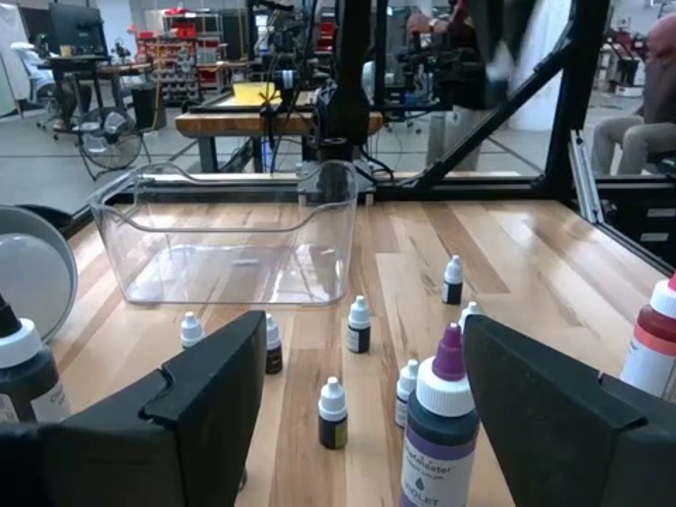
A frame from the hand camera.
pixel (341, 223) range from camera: 41.2 cm
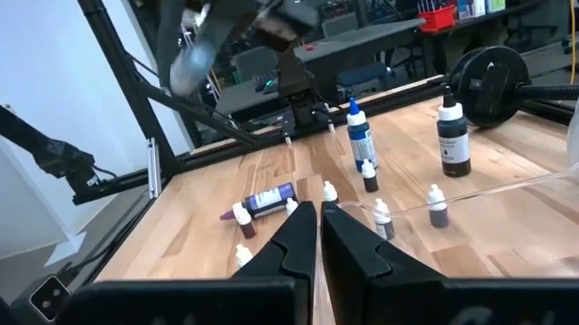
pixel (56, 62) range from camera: 272.3 cm
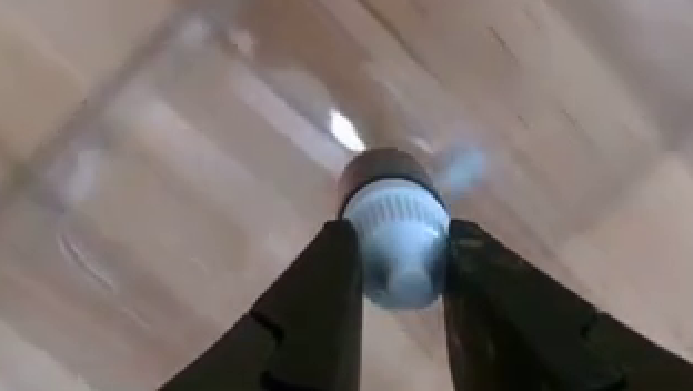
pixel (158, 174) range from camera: 25.7 cm
